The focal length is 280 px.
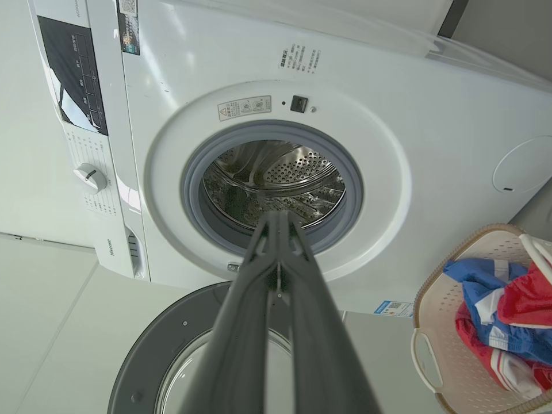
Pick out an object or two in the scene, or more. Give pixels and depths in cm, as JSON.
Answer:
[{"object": "bare steel drum", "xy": [277, 183], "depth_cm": 94.2}, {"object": "door", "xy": [161, 345], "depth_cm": 55.8}]

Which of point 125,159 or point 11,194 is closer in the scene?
point 125,159

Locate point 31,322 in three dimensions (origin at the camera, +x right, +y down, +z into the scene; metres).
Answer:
(-1.008, 0.477, 1.133)

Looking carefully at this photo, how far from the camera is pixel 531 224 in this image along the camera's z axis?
521 millimetres

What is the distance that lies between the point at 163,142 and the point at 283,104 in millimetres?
201

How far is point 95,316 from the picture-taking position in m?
1.20

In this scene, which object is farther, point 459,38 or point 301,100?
point 459,38

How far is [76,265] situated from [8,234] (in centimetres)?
47.1

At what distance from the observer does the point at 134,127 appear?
0.43 metres

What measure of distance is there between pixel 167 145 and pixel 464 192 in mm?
514

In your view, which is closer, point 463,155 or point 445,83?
point 445,83

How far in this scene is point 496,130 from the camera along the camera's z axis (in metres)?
0.42

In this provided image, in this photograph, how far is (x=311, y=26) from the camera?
0.35 meters

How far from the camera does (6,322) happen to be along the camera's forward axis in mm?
1114

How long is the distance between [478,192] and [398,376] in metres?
0.66

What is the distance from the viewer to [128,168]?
0.48 m

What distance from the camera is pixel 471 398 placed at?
481mm

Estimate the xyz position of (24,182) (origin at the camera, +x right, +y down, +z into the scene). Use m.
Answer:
(-1.152, -0.112, 1.262)
